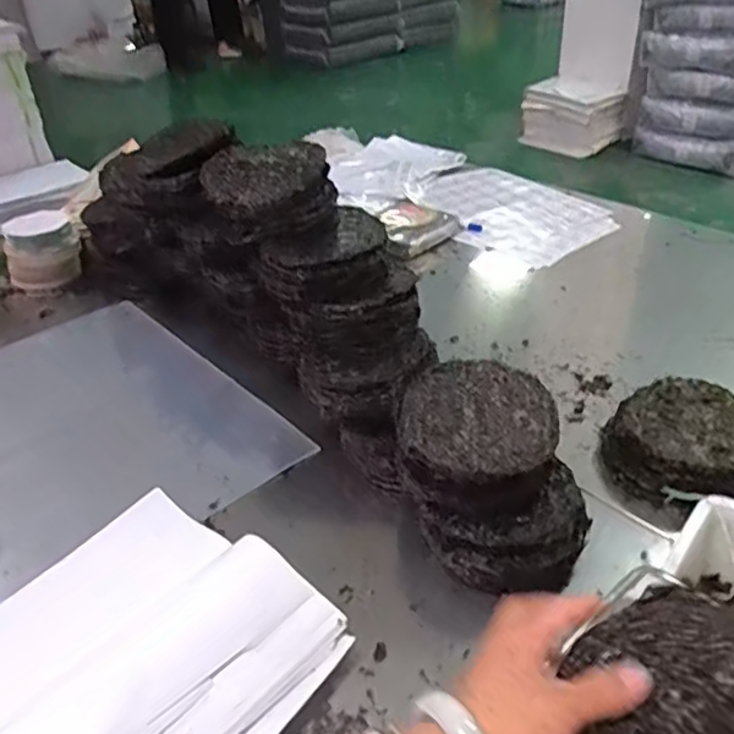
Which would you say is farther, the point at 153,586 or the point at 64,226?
the point at 64,226

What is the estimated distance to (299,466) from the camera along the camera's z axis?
108.0 cm

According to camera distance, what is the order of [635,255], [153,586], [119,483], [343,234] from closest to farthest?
[153,586] → [343,234] → [119,483] → [635,255]

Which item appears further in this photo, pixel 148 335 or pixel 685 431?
pixel 148 335

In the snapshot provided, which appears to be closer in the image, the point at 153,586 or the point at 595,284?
the point at 153,586

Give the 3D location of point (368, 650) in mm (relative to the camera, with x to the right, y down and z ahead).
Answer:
(2, 328, 821)

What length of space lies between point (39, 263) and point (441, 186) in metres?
1.030

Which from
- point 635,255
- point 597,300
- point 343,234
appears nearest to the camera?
point 343,234

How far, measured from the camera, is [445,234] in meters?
1.647

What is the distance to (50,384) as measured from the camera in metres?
1.289

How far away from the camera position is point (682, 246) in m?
1.599

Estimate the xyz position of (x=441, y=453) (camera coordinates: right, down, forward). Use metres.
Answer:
(0.091, 0.106, 0.871)

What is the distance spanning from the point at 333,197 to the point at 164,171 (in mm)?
283

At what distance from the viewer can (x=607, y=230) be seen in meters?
1.684

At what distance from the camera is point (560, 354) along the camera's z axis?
1.293 metres

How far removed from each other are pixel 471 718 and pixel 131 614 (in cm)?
59.6

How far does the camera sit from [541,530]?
85.6 centimetres

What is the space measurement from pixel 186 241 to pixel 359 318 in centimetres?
37.8

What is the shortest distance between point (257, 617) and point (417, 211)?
1.175m

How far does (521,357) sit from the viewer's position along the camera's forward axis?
51.36 inches

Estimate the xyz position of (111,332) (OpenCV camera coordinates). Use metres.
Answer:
(-0.476, -0.065, 1.324)

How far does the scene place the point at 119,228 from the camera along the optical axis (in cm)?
144.4

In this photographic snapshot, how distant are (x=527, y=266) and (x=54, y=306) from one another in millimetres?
1063
